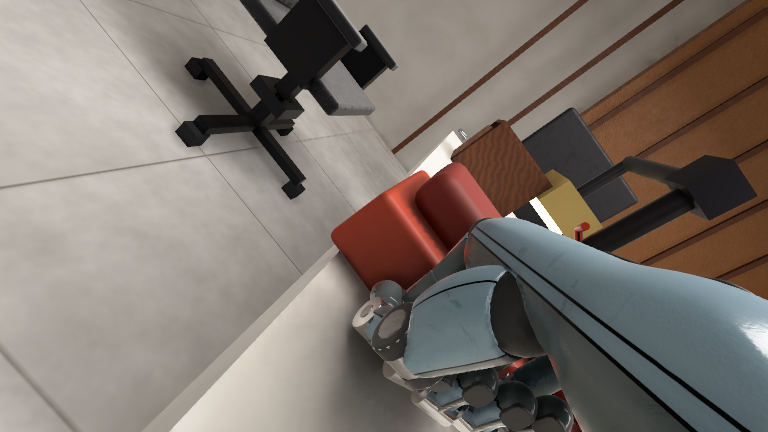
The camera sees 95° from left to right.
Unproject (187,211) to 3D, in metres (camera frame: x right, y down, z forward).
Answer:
(-0.621, -0.014, 1.112)

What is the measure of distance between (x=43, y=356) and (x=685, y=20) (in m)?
4.28

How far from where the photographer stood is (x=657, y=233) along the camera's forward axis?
125.29 inches

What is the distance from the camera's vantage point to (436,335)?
0.364 feet

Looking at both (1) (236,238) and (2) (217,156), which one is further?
(2) (217,156)

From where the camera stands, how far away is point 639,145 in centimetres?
302.7

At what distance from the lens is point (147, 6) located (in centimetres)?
160.9

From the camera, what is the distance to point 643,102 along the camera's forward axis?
2.94 metres

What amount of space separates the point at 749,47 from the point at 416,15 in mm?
2640

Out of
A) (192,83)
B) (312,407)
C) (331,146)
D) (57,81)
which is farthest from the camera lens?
(331,146)

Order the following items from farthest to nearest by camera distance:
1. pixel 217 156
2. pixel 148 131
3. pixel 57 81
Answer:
1. pixel 217 156
2. pixel 148 131
3. pixel 57 81

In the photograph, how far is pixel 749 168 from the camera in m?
2.90

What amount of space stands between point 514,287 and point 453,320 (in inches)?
0.82

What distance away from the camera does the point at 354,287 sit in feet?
0.63

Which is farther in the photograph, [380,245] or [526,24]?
[526,24]

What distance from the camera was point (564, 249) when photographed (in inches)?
3.74

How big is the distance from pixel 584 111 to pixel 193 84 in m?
3.12

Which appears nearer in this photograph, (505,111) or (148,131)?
(148,131)

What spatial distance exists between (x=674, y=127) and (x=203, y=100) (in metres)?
3.51

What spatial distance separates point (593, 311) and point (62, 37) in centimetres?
160.0

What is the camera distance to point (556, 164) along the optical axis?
186.3 centimetres

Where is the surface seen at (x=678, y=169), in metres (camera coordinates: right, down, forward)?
(0.549, -0.087, 0.656)

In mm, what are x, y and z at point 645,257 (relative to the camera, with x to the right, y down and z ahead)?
(2422, 384, 3260)
